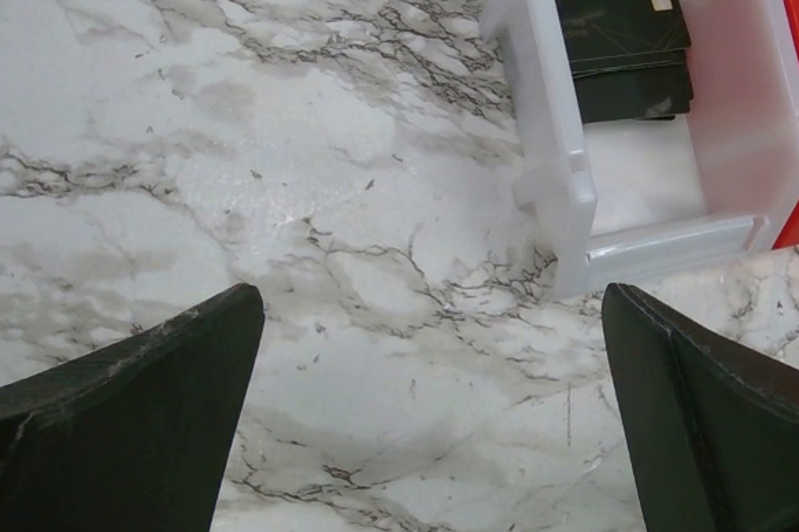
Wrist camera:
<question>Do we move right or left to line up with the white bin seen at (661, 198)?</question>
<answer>Right for the white bin seen at (661, 198).</answer>
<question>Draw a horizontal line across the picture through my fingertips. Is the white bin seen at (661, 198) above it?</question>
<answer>Yes.</answer>
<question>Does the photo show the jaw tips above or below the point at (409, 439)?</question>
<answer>In the photo, the jaw tips are above the point at (409, 439).</answer>
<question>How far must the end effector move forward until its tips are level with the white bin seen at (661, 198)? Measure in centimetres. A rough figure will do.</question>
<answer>14 centimetres forward.</answer>
